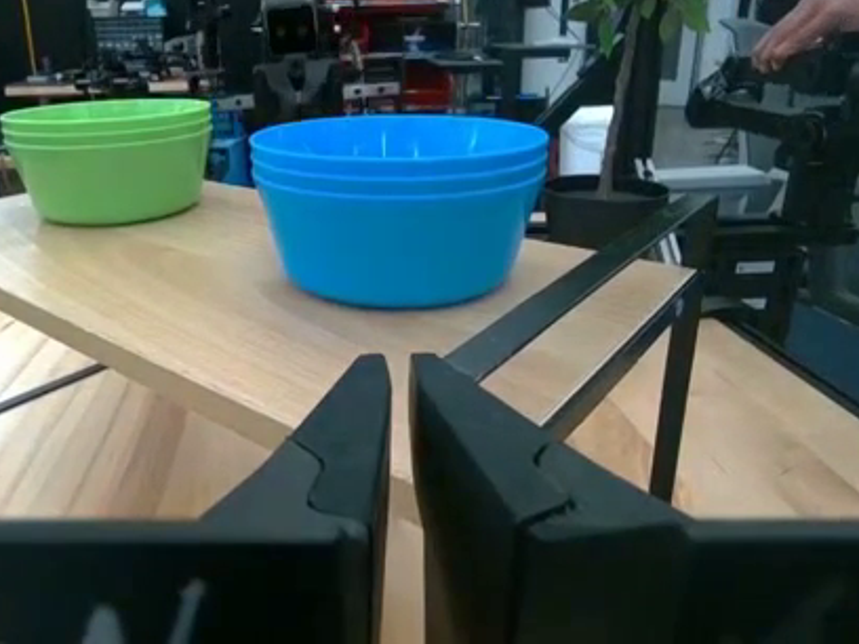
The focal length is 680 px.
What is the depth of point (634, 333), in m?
0.23
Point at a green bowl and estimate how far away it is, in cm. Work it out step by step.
Position in the image: (116, 184)
Edges: (23, 184), (202, 177)
Size in the image = sqrt((202 - 23)**2 + (184 - 177)**2) = 179 px
Actual size ~ 9.8 cm
Distance from the camera = focal length * actual size / size in the image = 680 * 9.8 / 179 = 37.2 cm
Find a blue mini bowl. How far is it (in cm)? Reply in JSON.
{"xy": [318, 182], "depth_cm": 23.0}
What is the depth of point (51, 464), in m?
0.43
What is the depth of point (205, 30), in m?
4.38
